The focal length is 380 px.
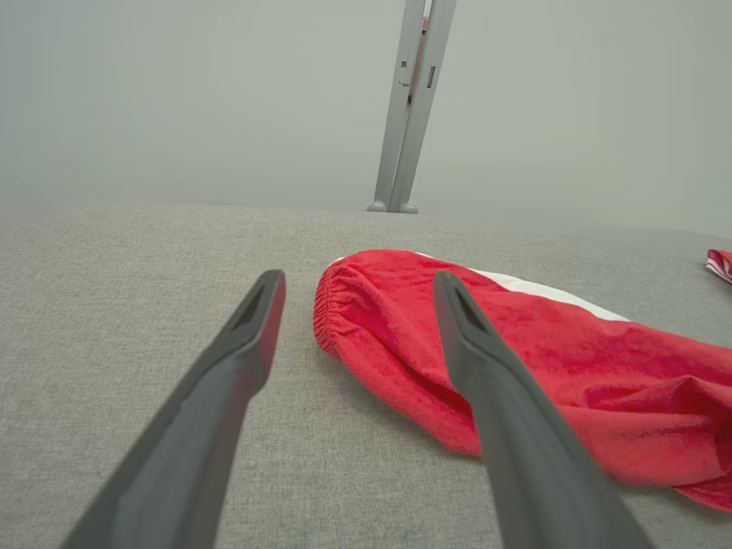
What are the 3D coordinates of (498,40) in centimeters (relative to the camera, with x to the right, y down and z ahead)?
(22.4, -39.6, 61.8)

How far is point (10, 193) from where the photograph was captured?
0.650 m

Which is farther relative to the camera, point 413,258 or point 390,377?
point 413,258

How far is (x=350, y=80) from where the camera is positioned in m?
0.623

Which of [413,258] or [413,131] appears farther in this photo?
[413,131]

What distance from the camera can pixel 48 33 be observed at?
51.3 centimetres

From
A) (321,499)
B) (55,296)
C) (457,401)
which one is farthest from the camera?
(55,296)

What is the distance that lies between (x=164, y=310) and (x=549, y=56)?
2.395 feet

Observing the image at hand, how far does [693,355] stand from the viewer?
0.776 ft

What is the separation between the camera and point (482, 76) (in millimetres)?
651

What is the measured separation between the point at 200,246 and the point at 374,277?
188 millimetres

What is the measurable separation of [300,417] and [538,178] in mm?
754

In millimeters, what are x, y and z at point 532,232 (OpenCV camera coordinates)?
(205, -53, 465)

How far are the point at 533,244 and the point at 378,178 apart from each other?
1.257ft

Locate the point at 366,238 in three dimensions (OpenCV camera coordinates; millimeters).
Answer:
(0, -39, 390)

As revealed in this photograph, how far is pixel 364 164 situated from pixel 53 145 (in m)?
0.565

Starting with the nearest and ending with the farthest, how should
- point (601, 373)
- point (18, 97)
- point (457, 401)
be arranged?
1. point (457, 401)
2. point (601, 373)
3. point (18, 97)

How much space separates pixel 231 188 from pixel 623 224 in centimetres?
88.8

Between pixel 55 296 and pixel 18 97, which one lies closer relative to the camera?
pixel 55 296

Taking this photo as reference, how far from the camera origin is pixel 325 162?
0.704 m

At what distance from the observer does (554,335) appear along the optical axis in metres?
0.248

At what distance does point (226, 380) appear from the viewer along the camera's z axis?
72 millimetres

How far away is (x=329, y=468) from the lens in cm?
20.1
